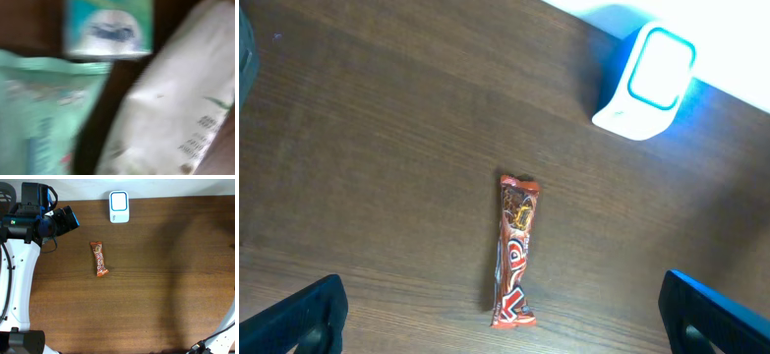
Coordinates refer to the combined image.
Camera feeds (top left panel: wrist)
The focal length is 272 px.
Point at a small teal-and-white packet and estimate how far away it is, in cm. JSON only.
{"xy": [109, 16], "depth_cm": 17.4}
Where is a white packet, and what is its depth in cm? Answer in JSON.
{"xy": [184, 121], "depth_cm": 17.8}
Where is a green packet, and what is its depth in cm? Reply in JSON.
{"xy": [35, 147], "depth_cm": 16.6}
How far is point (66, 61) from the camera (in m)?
0.19
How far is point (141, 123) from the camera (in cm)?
17.6
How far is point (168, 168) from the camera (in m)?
0.17
